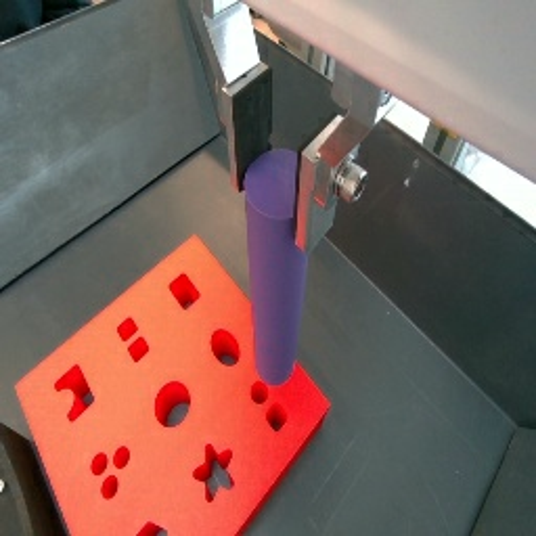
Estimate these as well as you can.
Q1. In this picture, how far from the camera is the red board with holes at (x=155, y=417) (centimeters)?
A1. about 31.5 cm

